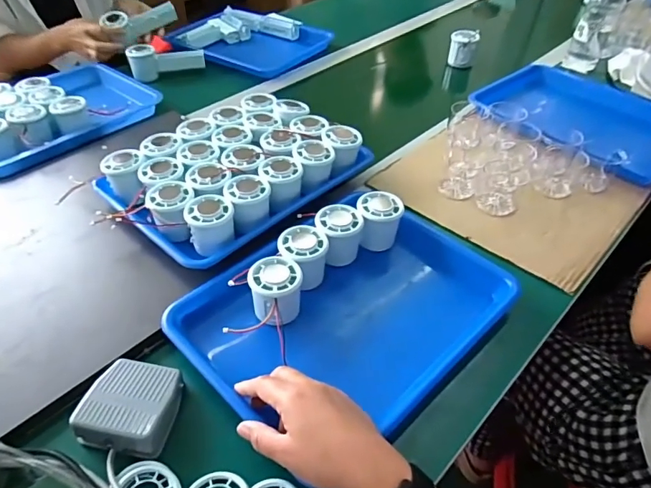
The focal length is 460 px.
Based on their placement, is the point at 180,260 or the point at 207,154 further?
the point at 207,154

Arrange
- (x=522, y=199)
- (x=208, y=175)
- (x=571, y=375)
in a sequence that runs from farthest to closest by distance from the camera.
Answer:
(x=571, y=375) → (x=522, y=199) → (x=208, y=175)

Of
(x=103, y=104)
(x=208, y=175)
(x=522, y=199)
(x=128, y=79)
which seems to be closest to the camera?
(x=208, y=175)

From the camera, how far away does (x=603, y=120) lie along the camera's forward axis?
0.953 meters

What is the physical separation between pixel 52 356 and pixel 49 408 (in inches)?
2.24

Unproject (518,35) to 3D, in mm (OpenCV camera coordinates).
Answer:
(765, -828, 1923)

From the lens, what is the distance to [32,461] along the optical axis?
0.329 meters

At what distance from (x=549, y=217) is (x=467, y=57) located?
51.2cm

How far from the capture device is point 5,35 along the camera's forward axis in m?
1.032

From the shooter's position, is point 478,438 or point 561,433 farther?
point 478,438

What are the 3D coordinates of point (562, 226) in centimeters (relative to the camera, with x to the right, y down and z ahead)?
(32.3, -2.2, 65.1)

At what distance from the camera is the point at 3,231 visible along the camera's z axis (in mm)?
591

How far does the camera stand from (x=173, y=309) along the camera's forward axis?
1.581ft

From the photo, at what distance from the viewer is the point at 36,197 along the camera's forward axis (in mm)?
652

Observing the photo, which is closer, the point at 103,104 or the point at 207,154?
the point at 207,154

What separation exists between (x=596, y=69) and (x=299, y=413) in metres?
1.059

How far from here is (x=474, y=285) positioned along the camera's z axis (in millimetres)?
561

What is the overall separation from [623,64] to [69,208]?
109.3 centimetres

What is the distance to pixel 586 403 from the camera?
706 millimetres

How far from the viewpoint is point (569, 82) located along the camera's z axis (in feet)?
3.192

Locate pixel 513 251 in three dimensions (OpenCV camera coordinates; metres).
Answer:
(0.249, 0.012, 0.627)

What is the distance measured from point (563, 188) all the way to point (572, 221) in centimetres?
8.1

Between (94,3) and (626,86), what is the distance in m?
1.206
